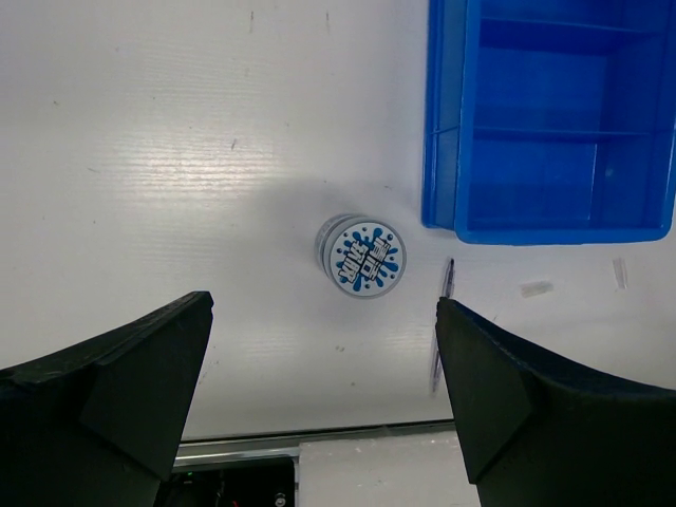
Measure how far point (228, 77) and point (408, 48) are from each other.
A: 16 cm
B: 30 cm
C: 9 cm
A
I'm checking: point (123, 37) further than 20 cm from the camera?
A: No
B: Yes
B
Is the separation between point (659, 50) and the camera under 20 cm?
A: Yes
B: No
B
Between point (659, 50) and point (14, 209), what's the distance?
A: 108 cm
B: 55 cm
B
